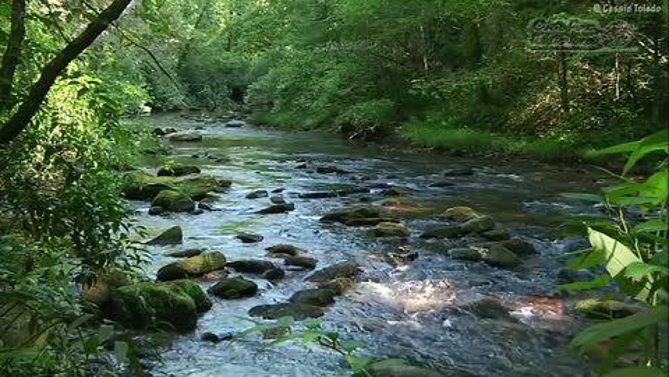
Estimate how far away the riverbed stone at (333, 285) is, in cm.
725.0
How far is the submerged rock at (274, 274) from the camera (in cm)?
766.2
